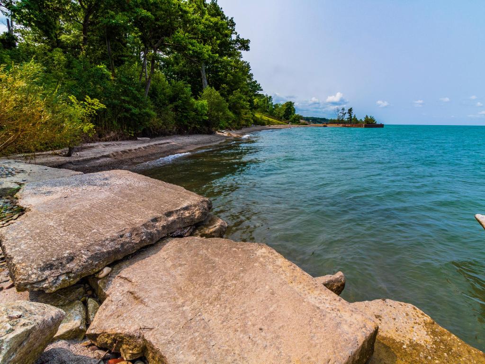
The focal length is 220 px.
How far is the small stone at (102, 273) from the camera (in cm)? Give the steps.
Edge pixels: (97, 278), (110, 267)
Actual size ≈ 22.0 cm
Apparent size = √((110 − 97)² + (278 − 267)²) = 17 px
Depth = focal length × actual size ÷ apparent size = 220 × 22.0 ÷ 17 = 284.7 cm
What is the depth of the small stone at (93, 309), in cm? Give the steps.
Edge pixels: (88, 297), (90, 324)
Actual size ≈ 30.8 cm
Apparent size = √((90 − 88)² + (324 − 297)²) = 27 px
Depth = focal length × actual size ÷ apparent size = 220 × 30.8 ÷ 27 = 251.0 cm
